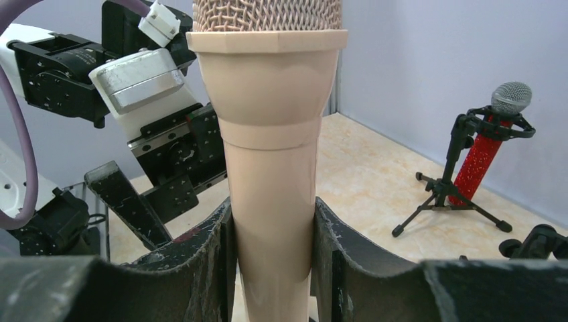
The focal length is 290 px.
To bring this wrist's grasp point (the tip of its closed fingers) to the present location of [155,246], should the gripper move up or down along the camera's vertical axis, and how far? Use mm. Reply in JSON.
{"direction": "down", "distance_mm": 43}

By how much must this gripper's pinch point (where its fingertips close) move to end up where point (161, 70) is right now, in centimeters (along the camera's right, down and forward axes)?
(-7.0, -7.6, 2.5)

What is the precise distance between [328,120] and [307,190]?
84.3 centimetres

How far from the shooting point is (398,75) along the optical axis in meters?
0.736

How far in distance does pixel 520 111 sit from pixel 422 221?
0.235 metres

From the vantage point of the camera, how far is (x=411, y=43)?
671 millimetres

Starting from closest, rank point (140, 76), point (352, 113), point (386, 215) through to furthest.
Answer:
point (140, 76), point (386, 215), point (352, 113)

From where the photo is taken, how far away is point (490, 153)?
482 millimetres

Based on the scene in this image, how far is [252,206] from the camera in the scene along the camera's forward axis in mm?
100

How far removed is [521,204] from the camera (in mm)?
570

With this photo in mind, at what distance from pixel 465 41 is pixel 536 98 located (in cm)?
16.5

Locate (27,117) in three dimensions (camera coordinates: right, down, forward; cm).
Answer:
(-54.9, -9.8, 61.1)

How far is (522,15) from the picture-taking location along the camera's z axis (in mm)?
474

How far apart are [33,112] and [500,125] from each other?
88.6 centimetres

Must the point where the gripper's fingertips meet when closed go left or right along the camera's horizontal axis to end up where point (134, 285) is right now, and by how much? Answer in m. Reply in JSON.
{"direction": "left", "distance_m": 0.019}

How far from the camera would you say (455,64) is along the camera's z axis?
1.962ft

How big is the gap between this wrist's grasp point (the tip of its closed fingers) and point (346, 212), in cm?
44.5

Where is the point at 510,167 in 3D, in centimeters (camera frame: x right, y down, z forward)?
(45.2, 0.9, 57.1)

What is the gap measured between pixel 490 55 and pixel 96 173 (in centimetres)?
65.0

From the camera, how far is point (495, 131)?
445 millimetres

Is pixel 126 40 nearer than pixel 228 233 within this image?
No

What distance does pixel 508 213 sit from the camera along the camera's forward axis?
20.88 inches

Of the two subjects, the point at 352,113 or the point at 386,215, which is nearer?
the point at 386,215

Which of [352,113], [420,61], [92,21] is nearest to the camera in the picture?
[92,21]

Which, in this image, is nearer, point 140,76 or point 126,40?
point 140,76

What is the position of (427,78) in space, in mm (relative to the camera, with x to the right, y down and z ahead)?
(332, -196, 666)

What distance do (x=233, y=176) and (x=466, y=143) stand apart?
0.487 m
